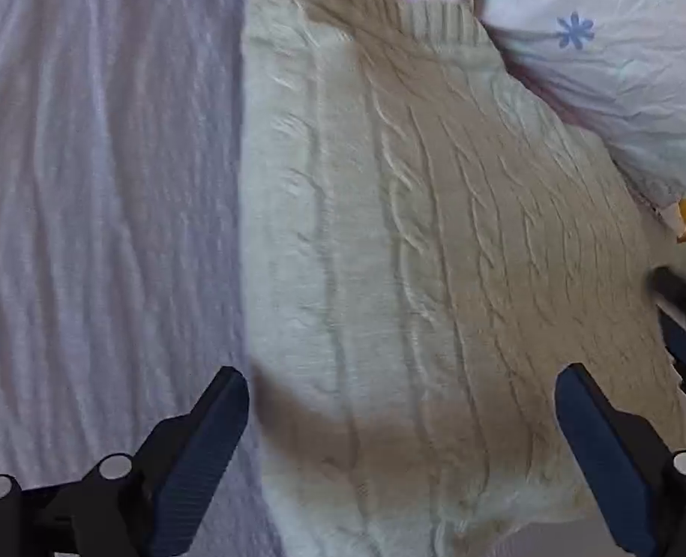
What depth does the camera see pixel (235,533) at, in m?

Around 0.132 meters

Based on this photo, what's the distance between pixel (645,73) and pixel (235,533), in m?

Around 0.307 meters

what's the gap in depth from pixel (74,169) to pixel (645,73)
Report lengths in m.

Around 0.092 meters

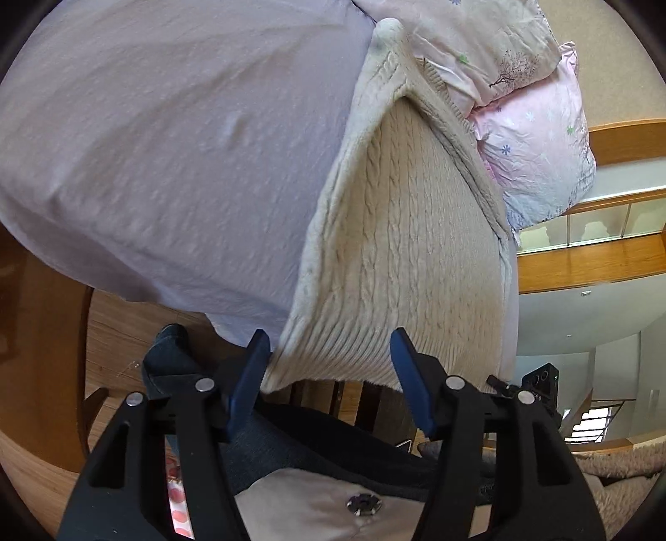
What depth does the camera see pixel (248,143) at, in m?

Around 0.105 meters

Based on this photo, what's the distance between pixel (248,143) and pixel (354,133), in m?

Around 0.056 meters

what's the gap in depth from pixel (219,231) to pixel (500,101)
Report lengths in m.

Around 0.267 meters

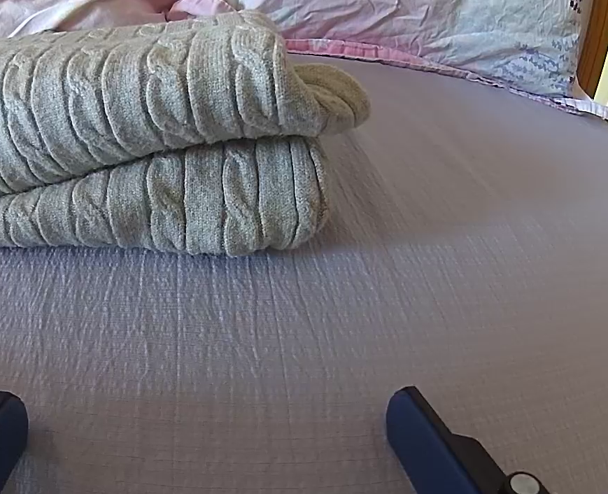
What depth does the camera see pixel (285,205) at, in m?

Around 0.146 meters

Based on this photo, what's the distance between pixel (338,103) and pixel (113,1), in m?

Around 0.292 meters

